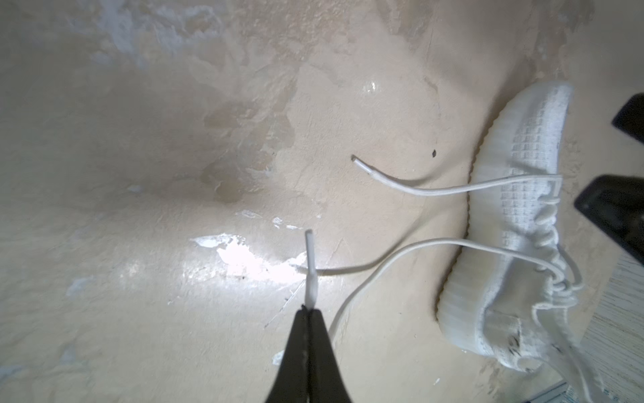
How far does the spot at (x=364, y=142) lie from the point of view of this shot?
15.6 cm.
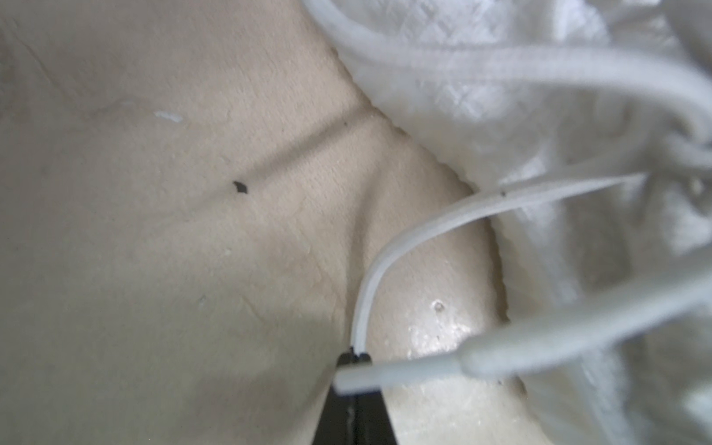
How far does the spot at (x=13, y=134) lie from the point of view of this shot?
9.7 cm.
